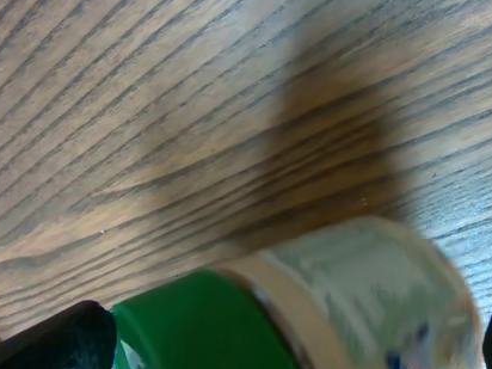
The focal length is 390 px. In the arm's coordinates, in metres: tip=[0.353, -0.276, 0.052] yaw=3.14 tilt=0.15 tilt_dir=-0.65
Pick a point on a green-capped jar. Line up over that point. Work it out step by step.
Green-capped jar: pixel (305, 312)
Spot straight below the gripper: (290, 324)
Offset right in the picture: about 0.004 m
Offset up in the picture: about 0.007 m
Picture right, in the arm's axes = (cos(yaw), sin(yaw)) = (cos(3.14), sin(3.14)) = (-1.000, 0.002)
Picture up, in the arm's axes = (-sin(yaw), cos(yaw)) = (-0.002, -1.000)
Move = offset right * picture right + offset up * picture up = 0.004 * (-1.000, 0.002) + 0.007 * (-0.002, -1.000) = (-0.004, -0.007) m
Target = tip + move = (0.353, -0.276) + (-0.004, -0.007) = (0.349, -0.283) m
Length of the move = sqrt((-0.004)^2 + (-0.007)^2) = 0.008 m
Lined up to begin with (within 0.02 m)? 0.008 < 0.02, so yes
